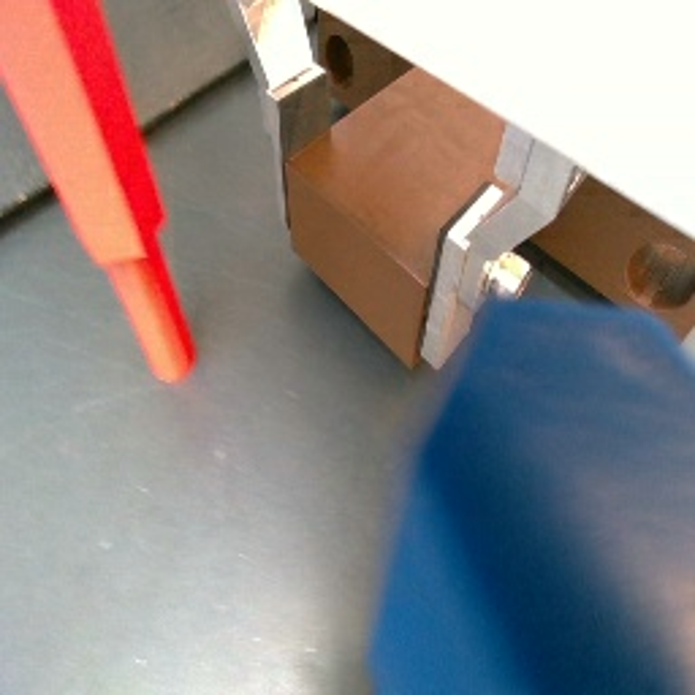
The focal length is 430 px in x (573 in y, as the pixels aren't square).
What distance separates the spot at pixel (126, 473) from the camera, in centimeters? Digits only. 13.1
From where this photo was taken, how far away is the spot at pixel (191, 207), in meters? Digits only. 0.188
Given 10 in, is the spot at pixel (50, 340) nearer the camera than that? yes
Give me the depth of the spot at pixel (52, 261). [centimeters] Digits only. 17.2
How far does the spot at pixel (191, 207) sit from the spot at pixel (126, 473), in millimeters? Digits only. 95
